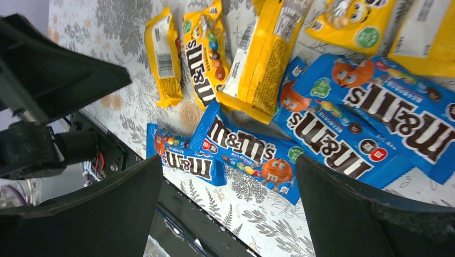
the yellow candy bag at 161,34 broader than 6 centimetres
no
real length of the yellow candy bag at 161,34? A rough figure will do. Reply in plain English.
Roughly 12 centimetres.
How far away from the viewer does the blue candy bag at 168,144 sit? A rough figure will do. Reply in plain English.
I'd estimate 32 centimetres.
Depth of the yellow candy bag at 161,34 from the viewer? A rough figure will do. Reply in plain English.
Maybe 29 centimetres.
